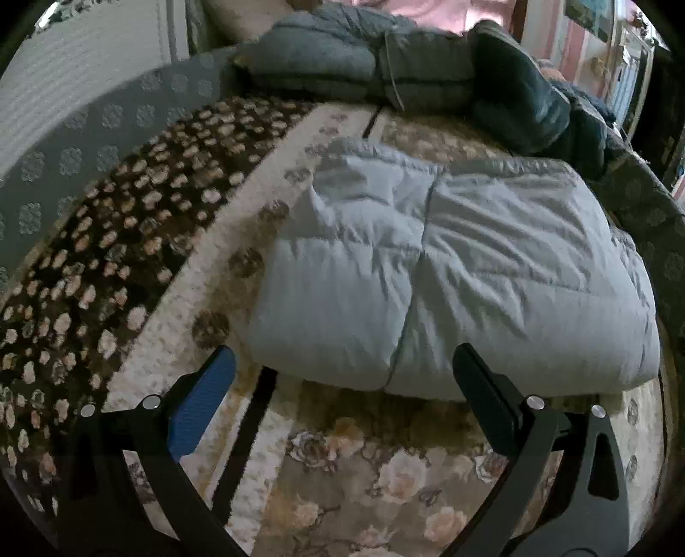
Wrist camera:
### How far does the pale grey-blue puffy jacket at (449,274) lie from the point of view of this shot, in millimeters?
180 mm or so.

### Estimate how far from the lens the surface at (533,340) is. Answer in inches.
The depth is 5.9 in.

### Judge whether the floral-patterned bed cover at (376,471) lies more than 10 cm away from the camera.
yes

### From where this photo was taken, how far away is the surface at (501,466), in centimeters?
Depth: 16.8 cm.

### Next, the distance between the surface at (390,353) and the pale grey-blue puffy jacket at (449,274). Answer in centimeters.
About 7.0 cm apart.

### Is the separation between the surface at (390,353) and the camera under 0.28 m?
yes

